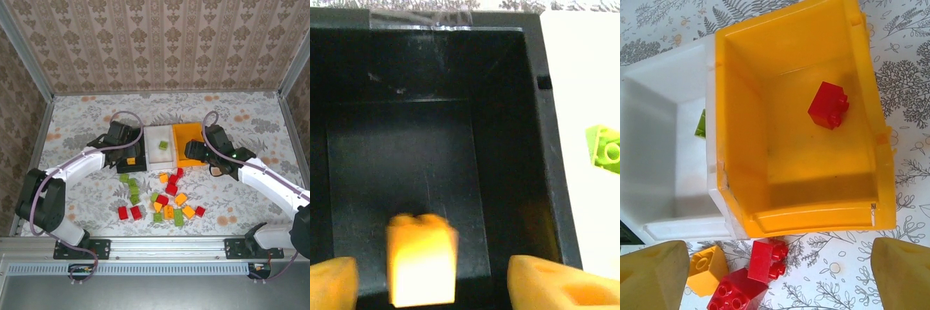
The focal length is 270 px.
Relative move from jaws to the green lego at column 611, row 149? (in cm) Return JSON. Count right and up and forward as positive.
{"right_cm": 12.6, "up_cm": 0.1, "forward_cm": 10.6}
